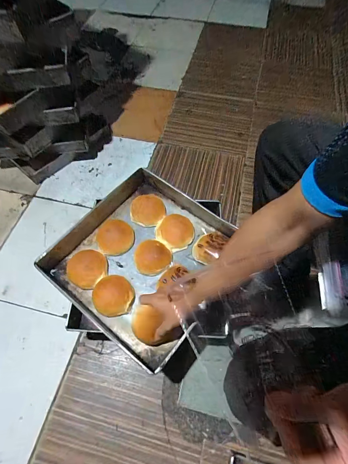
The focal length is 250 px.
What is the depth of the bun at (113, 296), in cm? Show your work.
Endpoints: (91, 296), (135, 296)
Physical size ≈ 11.2 cm
Size in the image = 135 - 91 = 44 px
Depth = focal length * physical size / size in the image = 250 * 11.2 / 44 = 63.6 cm
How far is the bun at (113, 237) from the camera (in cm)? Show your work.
Endpoints: (96, 237), (134, 237)
Physical size ≈ 11.1 cm
Size in the image = 134 - 96 = 38 px
Depth = focal length * physical size / size in the image = 250 * 11.1 / 38 = 73.0 cm
